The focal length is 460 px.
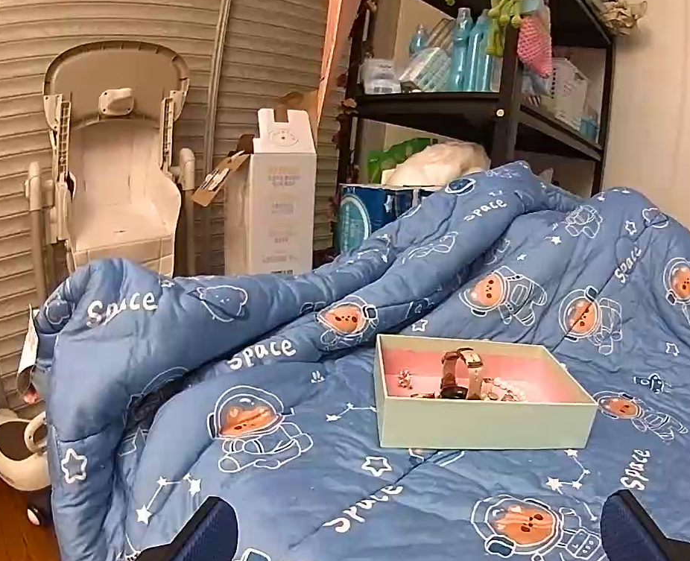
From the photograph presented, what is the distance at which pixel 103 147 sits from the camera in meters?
1.274

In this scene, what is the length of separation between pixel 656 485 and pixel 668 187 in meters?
1.380

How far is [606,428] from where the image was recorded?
1.321 feet

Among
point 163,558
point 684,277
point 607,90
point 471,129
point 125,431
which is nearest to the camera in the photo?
point 163,558

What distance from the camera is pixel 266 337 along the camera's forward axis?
50.1 centimetres

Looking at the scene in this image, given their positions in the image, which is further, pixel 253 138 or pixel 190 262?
pixel 190 262

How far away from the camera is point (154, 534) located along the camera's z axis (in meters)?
0.283

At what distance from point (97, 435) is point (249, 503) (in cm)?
16.0

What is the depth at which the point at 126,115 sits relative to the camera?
1.252m

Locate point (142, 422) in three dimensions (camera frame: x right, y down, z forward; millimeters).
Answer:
(-198, 125, 393)

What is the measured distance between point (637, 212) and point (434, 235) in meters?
0.331

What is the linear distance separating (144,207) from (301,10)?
1085 mm

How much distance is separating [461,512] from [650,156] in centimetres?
154.5

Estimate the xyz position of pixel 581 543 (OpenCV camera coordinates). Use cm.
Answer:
(16.0, 17.8, 24.5)

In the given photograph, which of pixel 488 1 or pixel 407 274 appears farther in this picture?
pixel 488 1

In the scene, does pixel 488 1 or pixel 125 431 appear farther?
pixel 488 1

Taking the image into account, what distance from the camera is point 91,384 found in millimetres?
342

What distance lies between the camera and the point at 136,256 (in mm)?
1228

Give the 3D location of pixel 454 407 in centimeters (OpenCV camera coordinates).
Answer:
(9.0, 10.5, 36.1)

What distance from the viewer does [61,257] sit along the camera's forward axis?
1.169m

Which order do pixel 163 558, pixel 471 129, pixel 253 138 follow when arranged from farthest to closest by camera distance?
pixel 471 129 → pixel 253 138 → pixel 163 558

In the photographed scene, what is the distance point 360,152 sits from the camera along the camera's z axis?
7.465 ft

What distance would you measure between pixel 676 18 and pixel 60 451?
195.0cm
